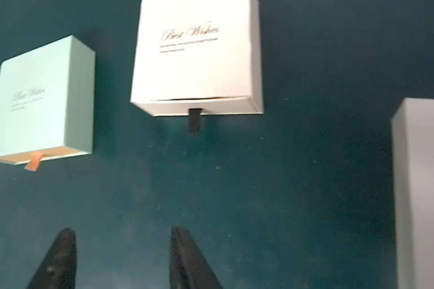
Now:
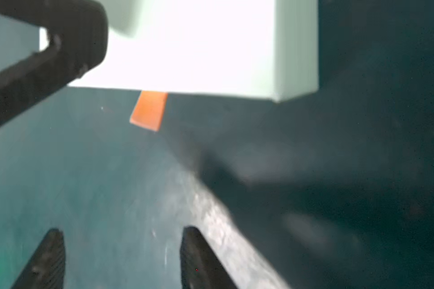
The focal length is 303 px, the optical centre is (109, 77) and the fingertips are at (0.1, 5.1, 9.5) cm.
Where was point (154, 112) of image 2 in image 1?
[36, 161]
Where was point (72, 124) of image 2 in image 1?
out of view
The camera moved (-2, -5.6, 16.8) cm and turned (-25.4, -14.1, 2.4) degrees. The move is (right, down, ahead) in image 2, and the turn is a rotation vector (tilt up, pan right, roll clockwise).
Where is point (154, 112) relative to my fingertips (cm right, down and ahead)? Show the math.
In image 1: (36, 161)
Lens distortion: small, but non-square pixels can throw off triangulation
Depth ≈ 13.1 cm
Right of the camera = (x - centre x) × depth / focal length = (154 - 109) × 13.1 / 303 = 1.9 cm
Down from the camera = (y - centre y) × depth / focal length = (112 - 77) × 13.1 / 303 = 1.5 cm
Offset = (right, down, depth) - fingertips = (1.9, 1.5, 13.1) - (0.1, 5.1, 9.5) = (1.8, -3.6, 3.6) cm
Would closing now pinch that exact spot? no
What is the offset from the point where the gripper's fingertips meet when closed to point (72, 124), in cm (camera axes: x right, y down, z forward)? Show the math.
In image 1: out of view, so can't triangulate
Depth ≈ 17.0 cm
Right of the camera = (x - centre x) × depth / focal length = (72 - 109) × 17.0 / 303 = -2.1 cm
Down from the camera = (y - centre y) × depth / focal length = (124 - 77) × 17.0 / 303 = 2.6 cm
Offset = (right, down, depth) - fingertips = (-2.1, 2.6, 17.0) - (0.1, 5.1, 9.5) = (-2.2, -2.5, 7.5) cm
Would closing now pinch that exact spot? no
